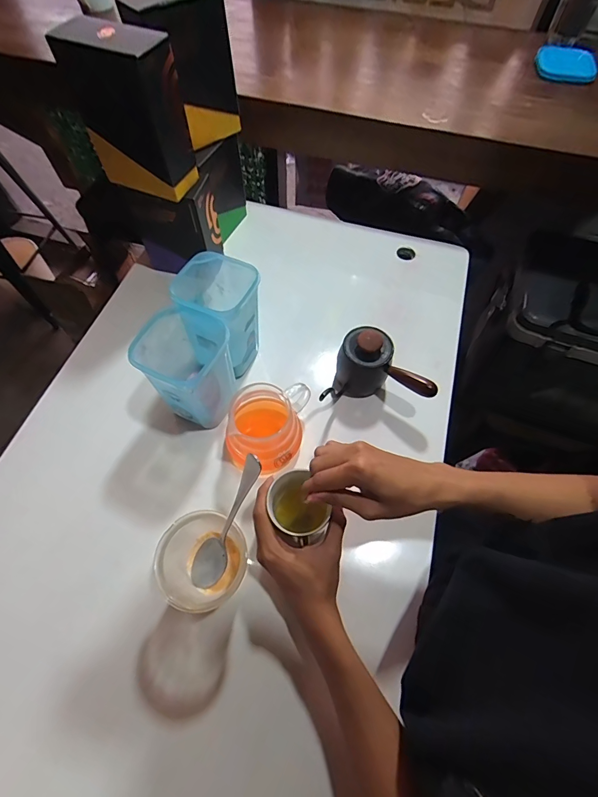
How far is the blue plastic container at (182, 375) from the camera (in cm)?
49.6
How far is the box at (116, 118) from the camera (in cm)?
46.5
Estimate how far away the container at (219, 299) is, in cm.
52.4
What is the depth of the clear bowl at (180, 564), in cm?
40.8
